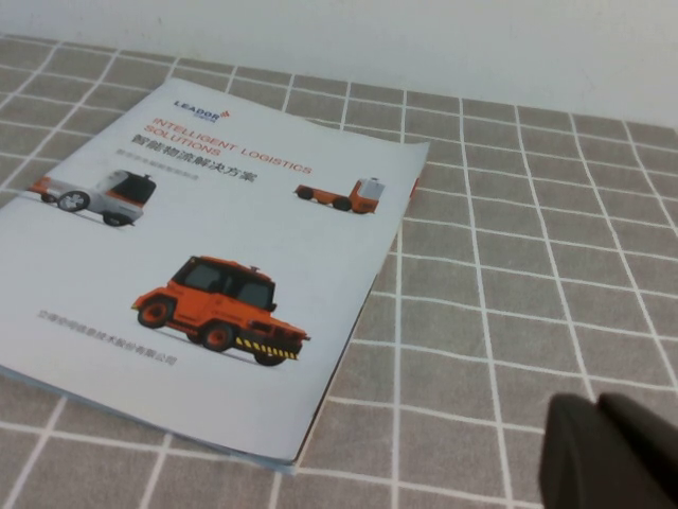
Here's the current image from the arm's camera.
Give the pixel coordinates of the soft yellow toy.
I can't find the soft yellow toy in this picture.
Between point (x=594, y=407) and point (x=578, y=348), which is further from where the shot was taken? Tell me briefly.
It would be point (x=578, y=348).
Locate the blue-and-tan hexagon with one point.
I don't see the blue-and-tan hexagon anywhere in the frame.
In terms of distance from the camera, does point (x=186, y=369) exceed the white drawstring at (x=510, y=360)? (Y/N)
I can't see the white drawstring here.
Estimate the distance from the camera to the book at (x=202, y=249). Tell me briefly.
Roughly 0.369 m from the viewpoint.
